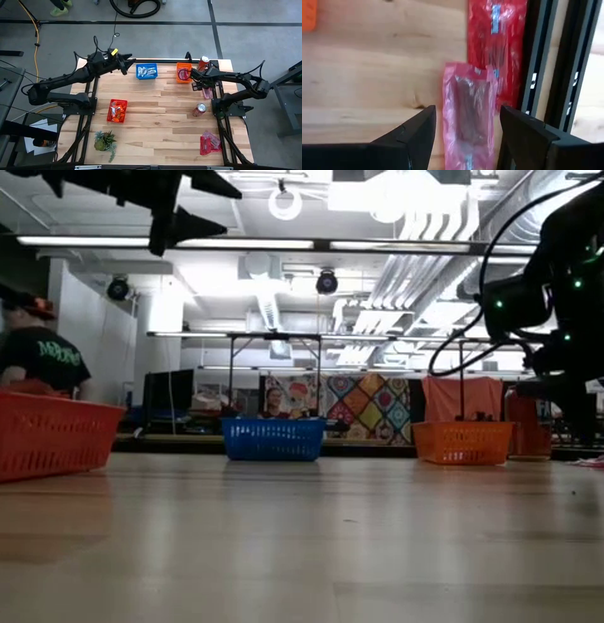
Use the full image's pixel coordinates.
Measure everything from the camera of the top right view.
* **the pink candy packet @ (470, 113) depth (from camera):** 144mm
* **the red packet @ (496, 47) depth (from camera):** 142mm
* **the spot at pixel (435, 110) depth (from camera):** 98mm
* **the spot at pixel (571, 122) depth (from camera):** 174mm
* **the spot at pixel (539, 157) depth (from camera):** 65mm
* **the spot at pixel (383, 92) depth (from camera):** 126mm
